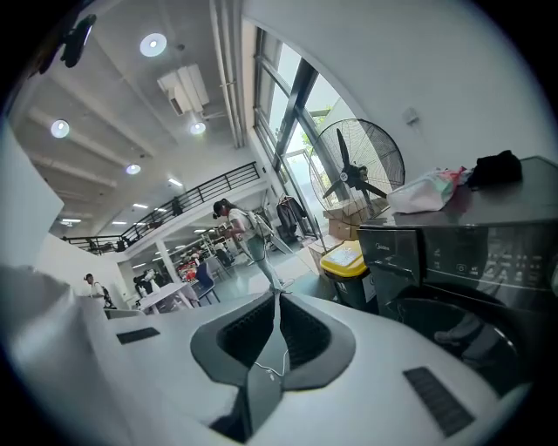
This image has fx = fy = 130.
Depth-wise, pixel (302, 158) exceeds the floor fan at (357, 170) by 2.67 m.
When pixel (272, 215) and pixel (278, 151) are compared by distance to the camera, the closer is pixel (278, 151).
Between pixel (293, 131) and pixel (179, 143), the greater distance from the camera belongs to pixel (179, 143).
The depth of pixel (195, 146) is 4.96 m.
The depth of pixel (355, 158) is 0.82 m.
